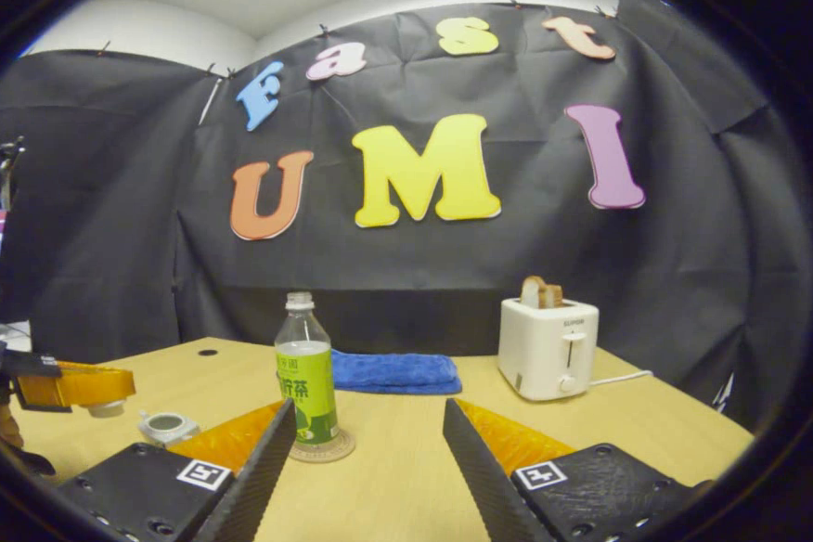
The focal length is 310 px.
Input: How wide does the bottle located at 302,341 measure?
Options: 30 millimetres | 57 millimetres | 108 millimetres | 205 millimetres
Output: 57 millimetres
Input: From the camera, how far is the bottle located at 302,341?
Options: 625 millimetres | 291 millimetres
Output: 291 millimetres
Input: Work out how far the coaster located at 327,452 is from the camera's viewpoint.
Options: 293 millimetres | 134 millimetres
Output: 293 millimetres
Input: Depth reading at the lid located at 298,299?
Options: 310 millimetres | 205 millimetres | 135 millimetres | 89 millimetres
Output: 310 millimetres
